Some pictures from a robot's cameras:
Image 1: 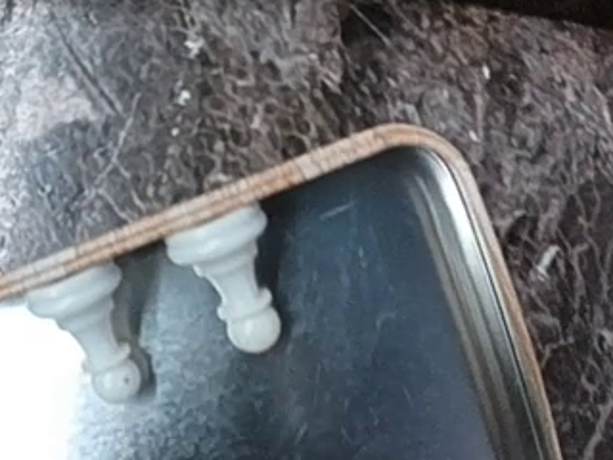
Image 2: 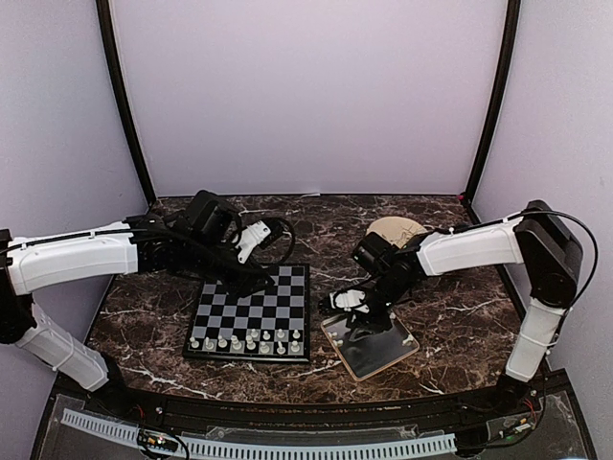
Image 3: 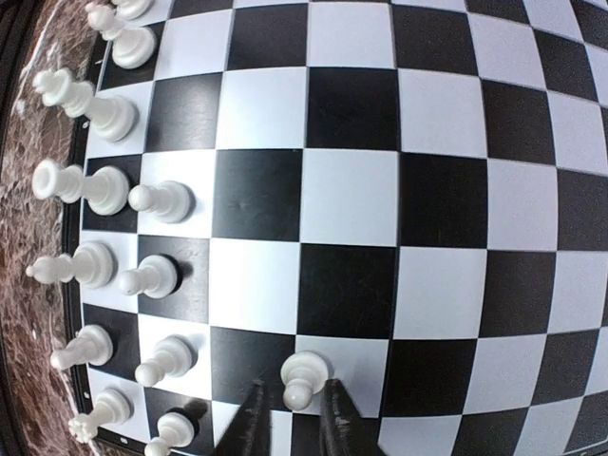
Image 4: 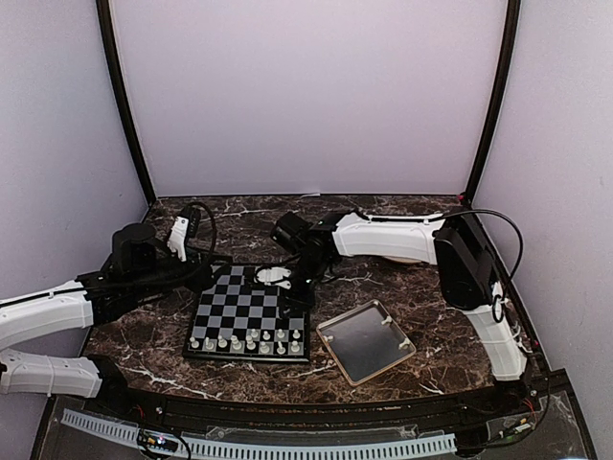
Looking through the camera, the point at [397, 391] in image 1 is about 0.111 meters away.
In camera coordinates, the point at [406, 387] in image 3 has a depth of 0.102 meters.
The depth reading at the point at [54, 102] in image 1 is 0.106 meters.
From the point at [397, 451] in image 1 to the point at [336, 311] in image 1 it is 0.028 meters.
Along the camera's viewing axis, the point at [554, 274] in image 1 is 0.114 meters out.
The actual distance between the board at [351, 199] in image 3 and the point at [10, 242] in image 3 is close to 0.200 meters.
